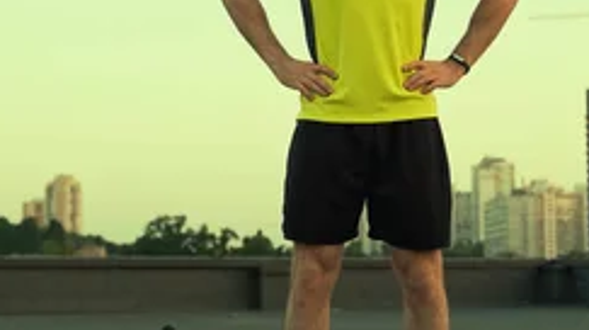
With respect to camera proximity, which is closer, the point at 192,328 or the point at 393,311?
the point at 192,328

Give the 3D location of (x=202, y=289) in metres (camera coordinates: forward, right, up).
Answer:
(21.18, -1.59, -2.15)

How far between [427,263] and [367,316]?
15539 millimetres

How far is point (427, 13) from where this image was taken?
153 inches

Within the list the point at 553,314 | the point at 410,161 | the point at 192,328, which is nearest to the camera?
the point at 410,161

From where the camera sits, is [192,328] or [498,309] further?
[498,309]

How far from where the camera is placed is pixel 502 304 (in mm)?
23959

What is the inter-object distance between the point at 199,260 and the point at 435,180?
687 inches

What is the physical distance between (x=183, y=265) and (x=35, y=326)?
578 centimetres

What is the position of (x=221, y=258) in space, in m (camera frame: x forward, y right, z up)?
(21.58, -1.28, -1.64)

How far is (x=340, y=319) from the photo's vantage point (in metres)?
18.3

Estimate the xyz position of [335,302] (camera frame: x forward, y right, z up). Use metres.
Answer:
(22.00, 0.75, -2.46)

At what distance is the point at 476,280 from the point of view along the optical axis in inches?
934

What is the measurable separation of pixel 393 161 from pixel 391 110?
0.16 m

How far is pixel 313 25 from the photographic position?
12.7 ft

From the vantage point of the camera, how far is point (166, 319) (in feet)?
58.7

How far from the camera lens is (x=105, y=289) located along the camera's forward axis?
2039 cm

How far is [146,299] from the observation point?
813 inches

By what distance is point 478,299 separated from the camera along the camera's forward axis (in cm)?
2362

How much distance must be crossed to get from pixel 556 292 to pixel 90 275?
31.6 ft

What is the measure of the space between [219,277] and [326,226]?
17.9 metres

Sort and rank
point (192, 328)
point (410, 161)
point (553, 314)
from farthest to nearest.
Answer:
1. point (553, 314)
2. point (192, 328)
3. point (410, 161)

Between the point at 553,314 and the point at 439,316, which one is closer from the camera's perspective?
the point at 439,316
